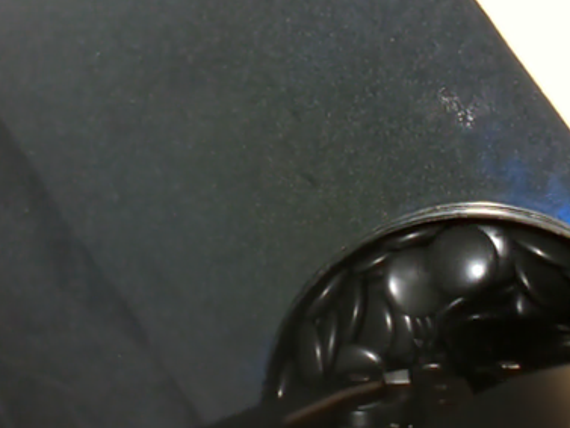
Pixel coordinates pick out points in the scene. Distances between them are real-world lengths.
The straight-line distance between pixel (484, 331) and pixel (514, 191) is 0.06 metres.
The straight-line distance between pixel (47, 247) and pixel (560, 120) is 0.21 metres.
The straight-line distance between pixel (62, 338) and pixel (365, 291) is 0.14 metres.
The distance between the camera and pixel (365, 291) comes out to 0.21 metres.
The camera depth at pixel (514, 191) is 0.24 metres.
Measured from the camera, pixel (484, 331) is 0.20 metres away.
